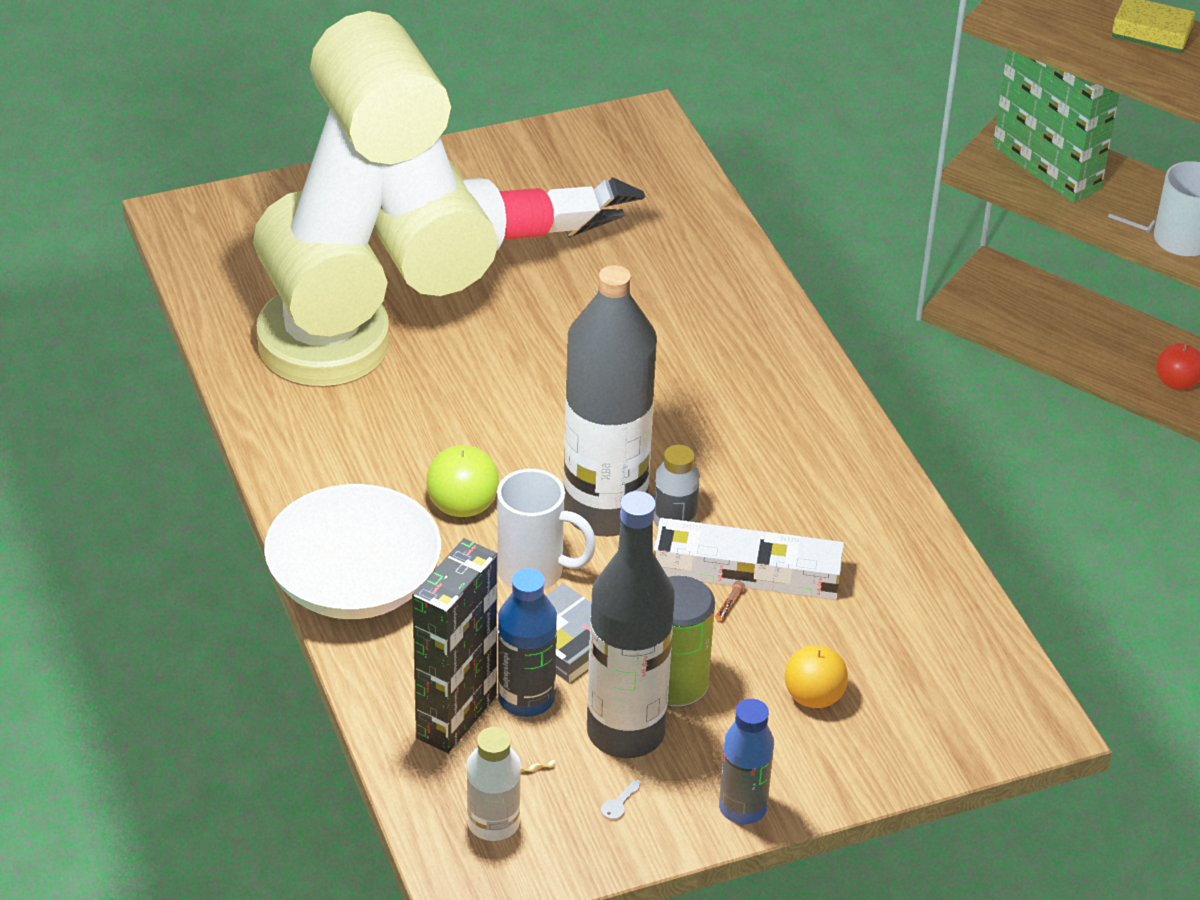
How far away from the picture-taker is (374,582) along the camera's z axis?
2811 mm

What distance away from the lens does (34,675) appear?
368.2 cm

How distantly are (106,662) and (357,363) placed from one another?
87.2cm

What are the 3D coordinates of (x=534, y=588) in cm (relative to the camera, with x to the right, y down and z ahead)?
(-6.1, 12.8, 259.5)

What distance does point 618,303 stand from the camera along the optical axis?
2697 millimetres

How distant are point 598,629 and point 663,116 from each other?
1.02 meters

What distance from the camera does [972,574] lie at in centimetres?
284.9

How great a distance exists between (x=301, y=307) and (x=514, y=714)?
53.2cm

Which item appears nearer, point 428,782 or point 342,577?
point 428,782

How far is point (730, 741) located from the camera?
254.5 cm

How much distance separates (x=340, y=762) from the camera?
3.59 metres

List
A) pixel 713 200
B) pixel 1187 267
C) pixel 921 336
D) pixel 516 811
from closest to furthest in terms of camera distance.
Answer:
pixel 516 811 < pixel 713 200 < pixel 1187 267 < pixel 921 336

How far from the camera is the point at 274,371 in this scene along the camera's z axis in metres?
3.04

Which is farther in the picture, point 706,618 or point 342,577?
point 342,577

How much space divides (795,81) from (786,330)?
1.66 meters

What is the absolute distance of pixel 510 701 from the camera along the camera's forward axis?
268.3 centimetres

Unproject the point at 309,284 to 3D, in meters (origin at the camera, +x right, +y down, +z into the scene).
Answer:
(-0.304, -0.173, 2.932)

